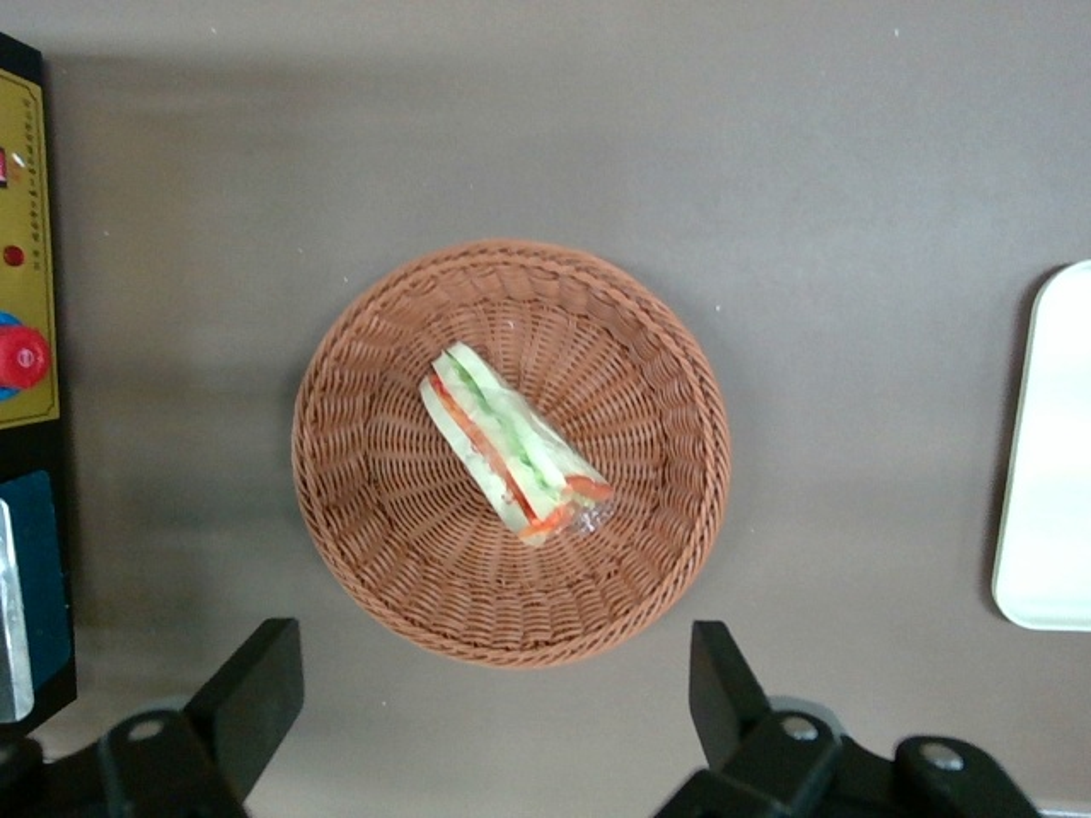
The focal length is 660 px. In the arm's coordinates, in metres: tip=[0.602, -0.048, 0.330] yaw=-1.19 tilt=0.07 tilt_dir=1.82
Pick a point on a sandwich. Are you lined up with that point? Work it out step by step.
Sandwich: at (513, 447)
Spot straight below the gripper: (555, 445)
Offset right in the picture ≈ -0.024 m
Offset up in the picture ≈ 0.000 m
Picture right, in the arm's axes = (cos(yaw), sin(yaw)) = (cos(-1.19), sin(-1.19)) = (0.372, -0.928)
Picture up, in the arm's axes = (-sin(yaw), cos(yaw)) = (0.928, 0.372)
Move = offset right · picture right + offset up · picture up = -0.024 · (0.372, -0.928) + 0.000 · (0.928, 0.372) = (-0.009, 0.022) m
Goal = tip + move = (0.602, -0.048) + (-0.009, 0.022) = (0.593, -0.026) m
Distance to move = √((-0.009)² + 0.022²) = 0.024 m
Lined up (within 0.02 m)? 0.024 ≥ 0.02, so no
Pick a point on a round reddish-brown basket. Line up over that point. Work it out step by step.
Round reddish-brown basket: at (375, 563)
Spot straight below the gripper: (555, 445)
Offset right in the picture ≈ -0.134 m
Offset up in the picture ≈ -0.101 m
Picture right, in the arm's axes = (cos(yaw), sin(yaw)) = (cos(-1.19), sin(-1.19)) = (0.372, -0.928)
Picture up, in the arm's axes = (-sin(yaw), cos(yaw)) = (0.928, 0.372)
Move = offset right · picture right + offset up · picture up = -0.134 · (0.372, -0.928) + (-0.101) · (0.928, 0.372) = (-0.144, 0.087) m
Goal = tip + move = (0.602, -0.048) + (-0.144, 0.087) = (0.458, 0.039) m
Distance to move = √((-0.144)² + 0.087²) = 0.168 m
Lined up to begin with (within 0.02 m)? 0.168 ≥ 0.02, so no
